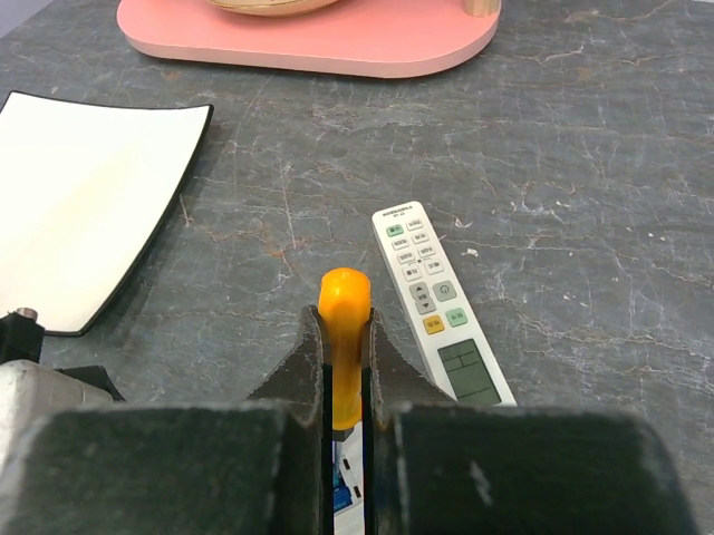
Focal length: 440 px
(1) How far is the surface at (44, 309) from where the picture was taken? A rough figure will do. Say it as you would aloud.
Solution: twenty-eight centimetres
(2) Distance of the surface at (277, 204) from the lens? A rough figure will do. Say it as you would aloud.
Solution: thirty-three centimetres
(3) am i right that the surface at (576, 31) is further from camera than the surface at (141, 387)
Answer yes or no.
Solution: yes
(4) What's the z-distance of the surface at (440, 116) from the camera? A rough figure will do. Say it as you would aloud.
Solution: thirty-six centimetres
